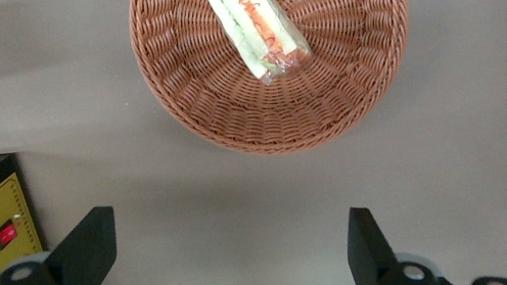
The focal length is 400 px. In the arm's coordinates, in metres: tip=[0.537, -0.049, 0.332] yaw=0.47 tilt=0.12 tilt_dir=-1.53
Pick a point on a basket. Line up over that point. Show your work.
Basket: at (338, 9)
Where the gripper would land: (266, 54)
Gap right in the picture ≈ 0.083 m
Gap up in the picture ≈ 0.054 m
Picture right, in the arm's axes = (cos(yaw), sin(yaw)) = (cos(0.47), sin(0.47)) = (0.892, 0.453)
Picture up, in the arm's axes = (-sin(yaw), cos(yaw)) = (-0.453, 0.892)
Move = gap right * picture right + gap up * picture up = 0.083 * (0.892, 0.453) + 0.054 * (-0.453, 0.892) = (0.050, 0.086) m
Goal = tip + move = (0.537, -0.049) + (0.050, 0.086) = (0.587, 0.037) m
Distance to move = sqrt(0.050^2 + 0.086^2) = 0.099 m
Lined up before the move (within 0.02 m)? 0.099 >= 0.02, so no
